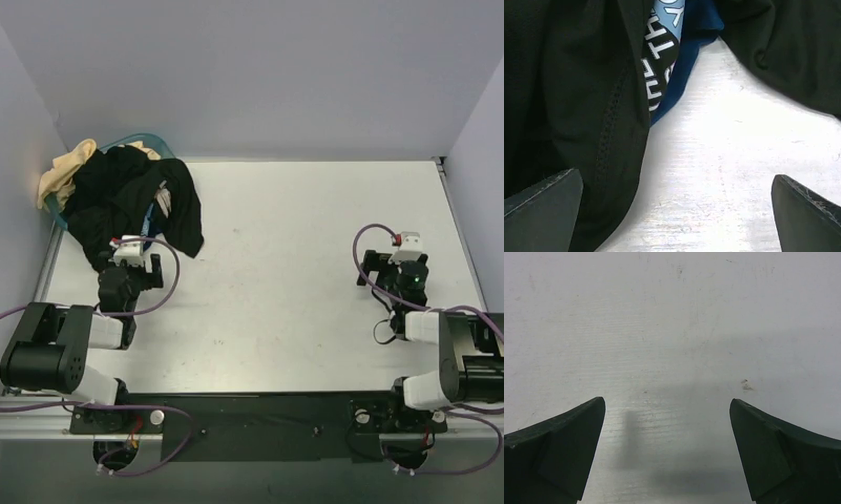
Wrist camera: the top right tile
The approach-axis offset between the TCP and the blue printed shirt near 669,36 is 7.5 centimeters.
